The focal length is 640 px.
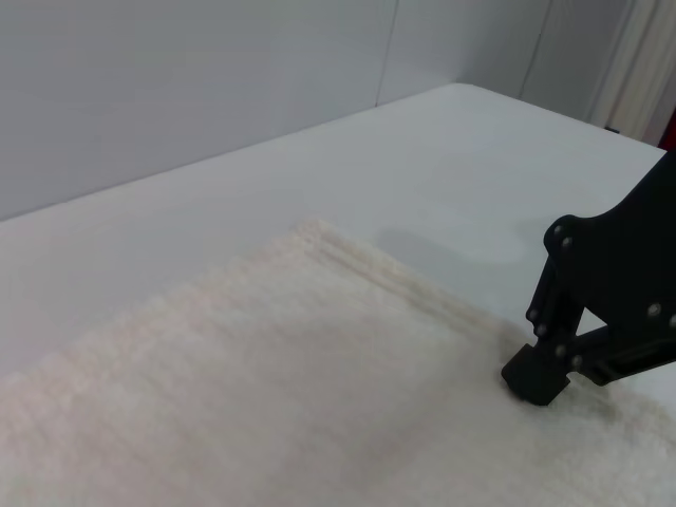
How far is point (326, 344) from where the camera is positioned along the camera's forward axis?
295mm

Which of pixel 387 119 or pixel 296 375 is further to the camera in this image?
pixel 387 119

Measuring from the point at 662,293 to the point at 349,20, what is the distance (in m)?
0.357

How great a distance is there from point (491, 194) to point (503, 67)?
1.282ft

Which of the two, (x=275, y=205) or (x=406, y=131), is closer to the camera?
(x=275, y=205)

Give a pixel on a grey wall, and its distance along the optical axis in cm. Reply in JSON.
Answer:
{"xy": [190, 86], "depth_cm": 40.9}

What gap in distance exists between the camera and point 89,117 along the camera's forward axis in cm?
36.2

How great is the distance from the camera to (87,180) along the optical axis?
14.98 inches

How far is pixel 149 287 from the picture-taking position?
317 mm

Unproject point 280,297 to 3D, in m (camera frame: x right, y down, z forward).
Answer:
(-0.025, 0.021, 0.319)

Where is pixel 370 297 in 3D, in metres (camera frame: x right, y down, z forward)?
(0.020, 0.021, 0.330)

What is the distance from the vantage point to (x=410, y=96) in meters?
0.655

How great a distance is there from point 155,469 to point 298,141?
33.1cm

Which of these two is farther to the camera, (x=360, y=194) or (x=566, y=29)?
(x=566, y=29)

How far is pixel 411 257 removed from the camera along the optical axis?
1.252ft

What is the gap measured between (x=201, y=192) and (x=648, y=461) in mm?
285

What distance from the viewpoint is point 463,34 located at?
67.7cm

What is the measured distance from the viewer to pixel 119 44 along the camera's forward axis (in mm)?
355

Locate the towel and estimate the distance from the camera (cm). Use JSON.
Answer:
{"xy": [317, 392], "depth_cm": 26.8}
